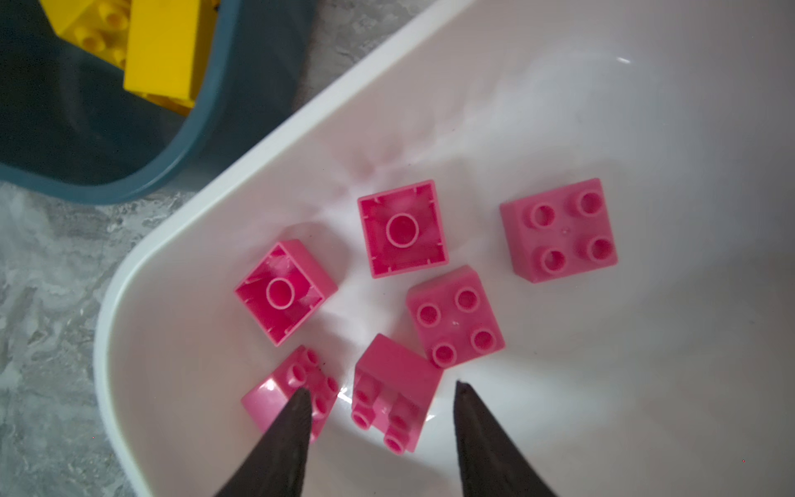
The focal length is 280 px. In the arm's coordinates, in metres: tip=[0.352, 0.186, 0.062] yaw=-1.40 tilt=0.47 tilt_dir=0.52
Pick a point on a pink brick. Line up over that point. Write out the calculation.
Pink brick: at (559, 232)
Going straight down, the gripper lands at: (384, 375)
Offset right in the picture ≈ 0.067 m
Offset up in the picture ≈ 0.054 m
Picture right, in the arm's axes = (cos(yaw), sin(yaw)) = (cos(-1.40), sin(-1.40)) = (0.170, -0.985)
Picture up, in the arm's axes = (-sin(yaw), cos(yaw)) = (0.985, 0.170)
Move = offset right * picture right + offset up * picture up = 0.067 * (0.170, -0.985) + 0.054 * (0.985, 0.170) = (0.065, -0.057) m
New position = tip + move = (0.352, 0.186) + (0.065, -0.057) = (0.417, 0.129) m
Distance to move = sqrt(0.065^2 + (-0.057)^2) = 0.086 m
Lined up already (within 0.02 m)? 0.086 >= 0.02, so no
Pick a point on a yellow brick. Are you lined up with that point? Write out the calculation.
Yellow brick: at (172, 26)
Going straight down, the gripper lands at: (384, 375)
Offset right in the picture ≈ -0.086 m
Offset up in the picture ≈ 0.133 m
Picture right, in the arm's axes = (cos(yaw), sin(yaw)) = (cos(-1.40), sin(-1.40)) = (0.170, -0.985)
Picture up, in the arm's axes = (-sin(yaw), cos(yaw)) = (0.985, 0.170)
Move = offset right * picture right + offset up * picture up = -0.086 * (0.170, -0.985) + 0.133 * (0.985, 0.170) = (0.116, 0.107) m
New position = tip + move = (0.352, 0.186) + (0.116, 0.107) = (0.468, 0.293) m
Distance to move = sqrt(0.116^2 + 0.107^2) = 0.158 m
Lined up (within 0.02 m)? 0.158 >= 0.02, so no
